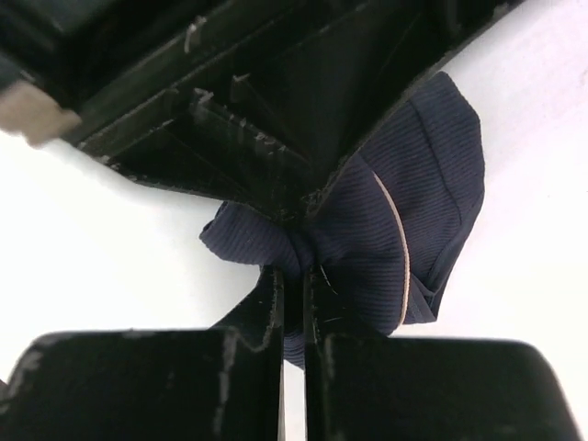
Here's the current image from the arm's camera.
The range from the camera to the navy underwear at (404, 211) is 14.9 centimetres.
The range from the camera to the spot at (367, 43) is 6.6 centimetres.
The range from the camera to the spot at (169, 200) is 15.0 centimetres.
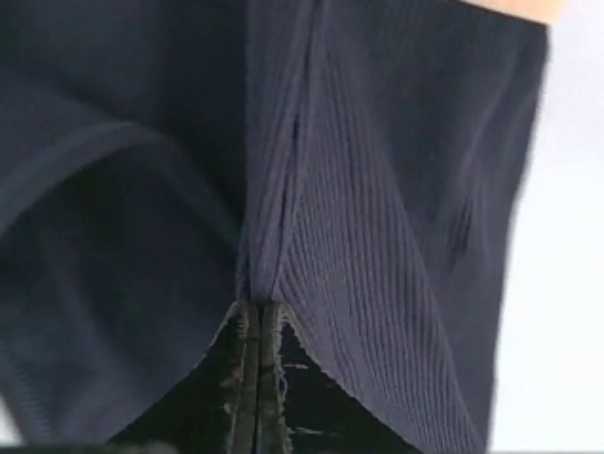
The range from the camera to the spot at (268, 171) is 15.6 centimetres.
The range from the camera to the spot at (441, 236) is 21.5 centimetres.
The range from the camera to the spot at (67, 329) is 18.4 centimetres.
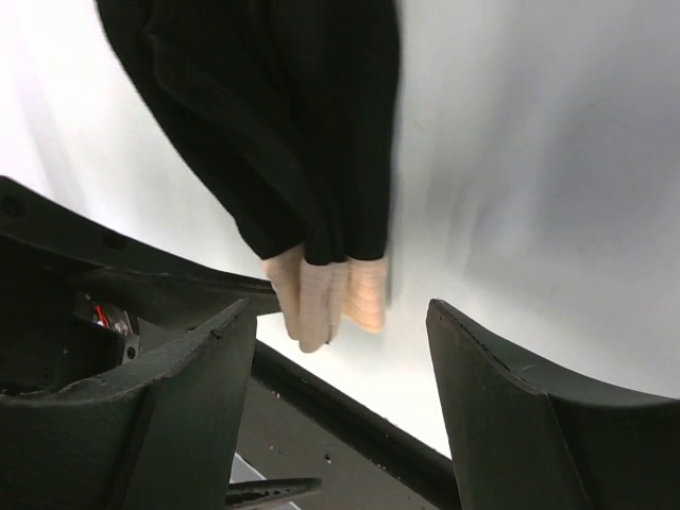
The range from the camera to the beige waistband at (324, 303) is 18.8 centimetres.
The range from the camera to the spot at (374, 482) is 26.3 centimetres.
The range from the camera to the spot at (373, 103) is 15.7 centimetres.
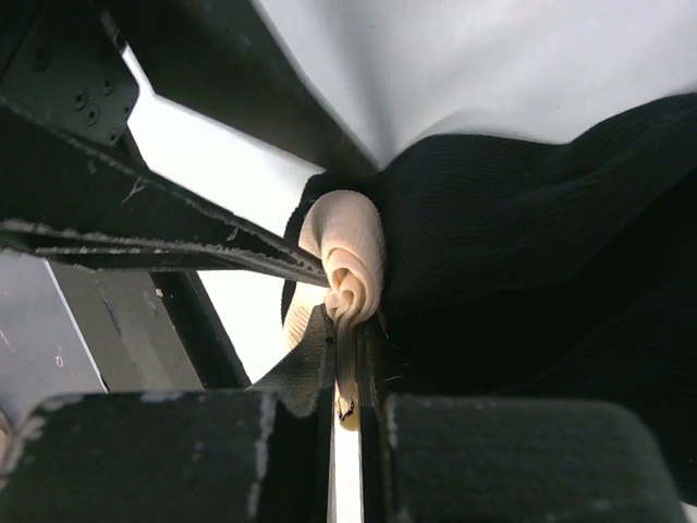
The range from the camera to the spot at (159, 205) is 9.2 centimetres.
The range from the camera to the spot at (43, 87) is 9.8 centimetres.
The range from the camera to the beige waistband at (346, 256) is 12.6 centimetres.
